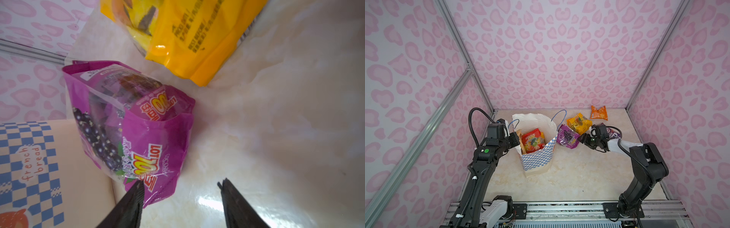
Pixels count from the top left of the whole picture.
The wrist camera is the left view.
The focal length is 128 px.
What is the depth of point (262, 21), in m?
0.109
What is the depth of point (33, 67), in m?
0.553
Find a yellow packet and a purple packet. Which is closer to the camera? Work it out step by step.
Yellow packet: at (190, 39), depth ~ 8.1 cm
Purple packet: at (138, 126), depth ~ 10.5 cm
Compare the depths: 8.1 < 10.5
Closer to the camera: yellow packet
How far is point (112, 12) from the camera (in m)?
0.121
